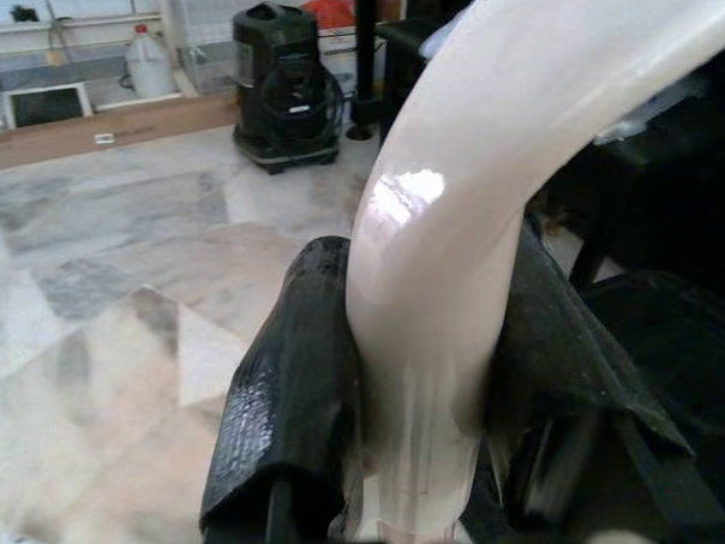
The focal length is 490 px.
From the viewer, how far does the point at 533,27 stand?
0.073 m

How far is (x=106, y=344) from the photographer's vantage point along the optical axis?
0.936 m

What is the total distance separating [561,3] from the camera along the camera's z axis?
70 mm

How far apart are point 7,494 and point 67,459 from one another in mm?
85

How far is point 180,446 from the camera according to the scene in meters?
0.803

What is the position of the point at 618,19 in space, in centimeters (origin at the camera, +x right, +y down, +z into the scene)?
(3.6, -3.5, 6.7)

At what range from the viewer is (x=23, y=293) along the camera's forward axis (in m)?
1.025

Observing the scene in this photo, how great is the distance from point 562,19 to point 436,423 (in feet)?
0.201

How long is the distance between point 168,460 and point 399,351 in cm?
84.4

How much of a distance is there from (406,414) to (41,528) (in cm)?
87.2

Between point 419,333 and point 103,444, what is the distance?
0.900m

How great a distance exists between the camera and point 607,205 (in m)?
0.813

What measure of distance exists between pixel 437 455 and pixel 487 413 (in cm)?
1.2

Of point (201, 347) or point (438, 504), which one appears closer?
point (438, 504)

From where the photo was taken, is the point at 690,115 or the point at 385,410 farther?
the point at 690,115

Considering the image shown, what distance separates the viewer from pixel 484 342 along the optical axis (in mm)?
62

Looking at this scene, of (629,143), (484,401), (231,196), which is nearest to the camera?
(484,401)

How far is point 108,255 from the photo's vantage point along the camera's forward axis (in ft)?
3.682

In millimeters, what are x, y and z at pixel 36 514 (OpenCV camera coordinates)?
(-484, 360, 722)

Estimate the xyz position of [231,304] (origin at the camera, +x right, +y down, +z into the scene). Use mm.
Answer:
(-277, 68, 1020)

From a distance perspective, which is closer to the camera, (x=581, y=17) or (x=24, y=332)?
(x=581, y=17)

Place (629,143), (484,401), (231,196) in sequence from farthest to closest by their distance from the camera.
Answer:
(231,196) > (629,143) > (484,401)

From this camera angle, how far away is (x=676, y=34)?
6.7 cm
